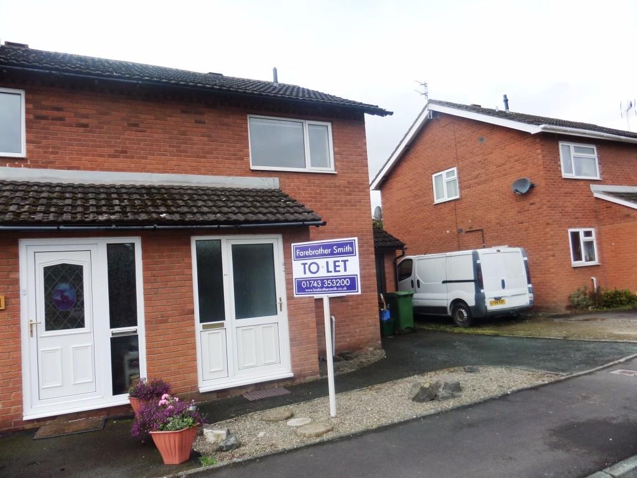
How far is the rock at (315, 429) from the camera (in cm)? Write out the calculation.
Endpoints: (296, 432), (333, 427)
Actual size ≈ 37.2 cm
Size in pixels = √((333 - 296)² + (432 - 427)²) = 37 px
Focal length ≈ 440 px
Distance = focal length · actual size / size in pixels = 440 · 37.2 / 37 = 442.4 cm
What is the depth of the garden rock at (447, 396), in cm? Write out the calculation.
Endpoints: (437, 396), (460, 393)
Actual size ≈ 27.0 cm
Size in pixels = √((460 - 437)² + (396 - 393)²) = 23 px
Distance = focal length · actual size / size in pixels = 440 · 27.0 / 23 = 516.5 cm
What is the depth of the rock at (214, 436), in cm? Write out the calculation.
Endpoints: (203, 434), (228, 434)
Actual size ≈ 24.2 cm
Size in pixels = 228 - 203 = 25 px
Distance = focal length · actual size / size in pixels = 440 · 24.2 / 25 = 425.9 cm
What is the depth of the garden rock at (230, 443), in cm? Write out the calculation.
Endpoints: (219, 450), (238, 438)
Actual size ≈ 20.4 cm
Size in pixels = √((238 - 219)² + (450 - 438)²) = 22 px
Distance = focal length · actual size / size in pixels = 440 · 20.4 / 22 = 408.0 cm
